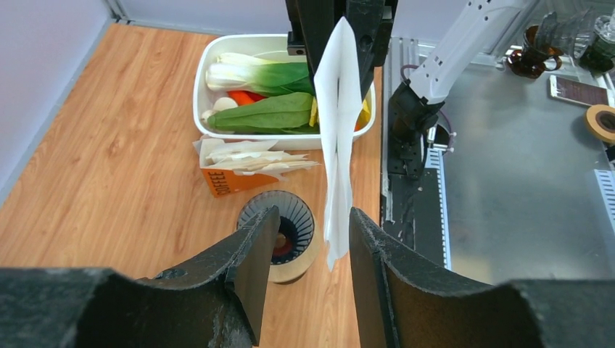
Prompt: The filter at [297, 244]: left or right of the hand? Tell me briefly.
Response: The filter at [297, 244] is positioned to the gripper's left.

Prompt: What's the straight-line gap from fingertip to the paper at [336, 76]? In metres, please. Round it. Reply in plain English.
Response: Straight-line range from the fingertips to the paper at [336, 76]: 0.07 m.

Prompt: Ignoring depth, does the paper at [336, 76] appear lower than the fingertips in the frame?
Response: No.

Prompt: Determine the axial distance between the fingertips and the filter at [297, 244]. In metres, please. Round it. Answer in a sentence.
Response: Counting only the direction the gripper points, the filter at [297, 244] is ahead of the jaw tips by 0.11 m.

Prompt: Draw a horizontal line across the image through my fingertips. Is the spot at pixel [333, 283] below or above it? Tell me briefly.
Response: The spot at pixel [333, 283] appears below the fingertips in the image.

